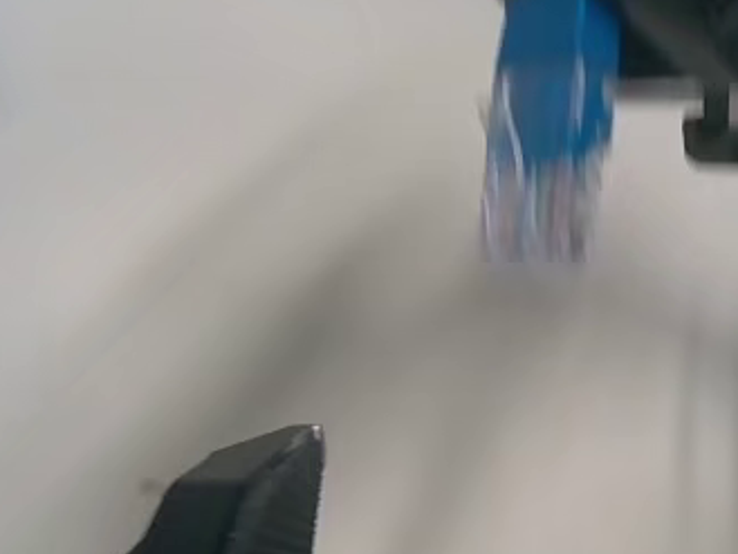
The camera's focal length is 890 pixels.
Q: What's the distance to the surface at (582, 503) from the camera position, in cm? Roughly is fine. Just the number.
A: 24
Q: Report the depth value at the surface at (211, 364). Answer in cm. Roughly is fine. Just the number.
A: 23
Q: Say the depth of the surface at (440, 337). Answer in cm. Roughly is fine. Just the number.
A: 27
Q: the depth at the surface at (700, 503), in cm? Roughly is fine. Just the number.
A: 26
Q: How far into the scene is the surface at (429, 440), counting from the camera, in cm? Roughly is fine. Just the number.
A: 23
